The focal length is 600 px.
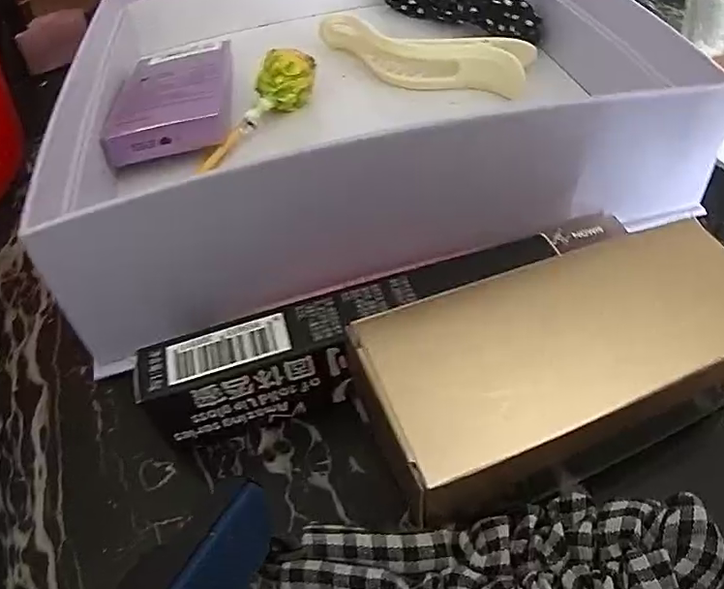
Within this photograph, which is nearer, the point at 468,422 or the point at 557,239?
the point at 468,422

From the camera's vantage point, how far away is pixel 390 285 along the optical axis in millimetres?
155

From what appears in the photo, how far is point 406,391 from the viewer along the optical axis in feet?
0.391

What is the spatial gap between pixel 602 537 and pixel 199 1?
0.324 meters

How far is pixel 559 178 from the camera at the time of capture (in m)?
0.169

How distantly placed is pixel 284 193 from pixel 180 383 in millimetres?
53

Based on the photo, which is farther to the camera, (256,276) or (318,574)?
(256,276)

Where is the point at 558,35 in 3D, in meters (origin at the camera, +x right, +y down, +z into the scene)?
(0.091, -0.130, 0.263)

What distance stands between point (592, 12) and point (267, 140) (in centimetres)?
15.4

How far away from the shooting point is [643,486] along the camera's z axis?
0.136 m

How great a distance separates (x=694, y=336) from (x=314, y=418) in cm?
10.1

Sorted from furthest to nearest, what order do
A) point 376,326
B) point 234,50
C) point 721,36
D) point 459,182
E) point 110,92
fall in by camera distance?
point 234,50 → point 110,92 → point 721,36 → point 459,182 → point 376,326

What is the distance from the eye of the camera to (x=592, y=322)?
0.126 m

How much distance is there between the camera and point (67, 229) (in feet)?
0.447

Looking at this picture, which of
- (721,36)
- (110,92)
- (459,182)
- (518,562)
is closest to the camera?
(518,562)

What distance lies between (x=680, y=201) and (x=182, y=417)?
181 mm

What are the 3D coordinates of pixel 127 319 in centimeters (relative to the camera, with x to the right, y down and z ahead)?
(-6.9, 0.7, 16.4)

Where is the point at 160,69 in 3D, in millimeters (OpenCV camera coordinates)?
(-102, -106, 262)

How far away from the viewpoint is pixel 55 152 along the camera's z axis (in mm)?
167

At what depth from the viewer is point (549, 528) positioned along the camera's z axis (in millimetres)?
111

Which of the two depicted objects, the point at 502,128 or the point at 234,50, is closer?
the point at 502,128

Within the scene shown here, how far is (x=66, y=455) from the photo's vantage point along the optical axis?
0.525ft

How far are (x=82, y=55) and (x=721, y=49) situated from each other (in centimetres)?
27.2
